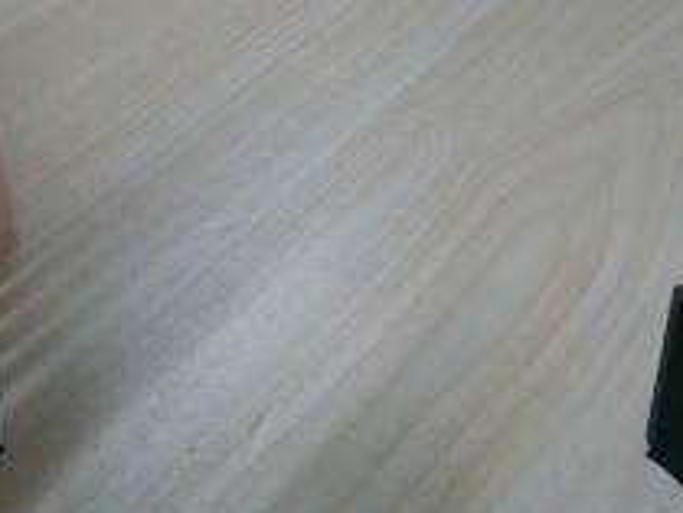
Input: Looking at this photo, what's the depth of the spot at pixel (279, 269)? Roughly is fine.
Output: 0.14 m.
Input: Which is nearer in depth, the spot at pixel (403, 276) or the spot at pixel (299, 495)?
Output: The spot at pixel (299, 495).
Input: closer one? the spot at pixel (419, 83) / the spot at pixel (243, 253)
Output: The spot at pixel (243, 253).
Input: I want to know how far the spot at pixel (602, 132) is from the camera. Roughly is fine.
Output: 0.18 m.
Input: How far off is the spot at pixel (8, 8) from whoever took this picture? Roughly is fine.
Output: 0.17 m.
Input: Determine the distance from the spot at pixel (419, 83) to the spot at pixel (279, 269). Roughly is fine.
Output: 0.07 m.
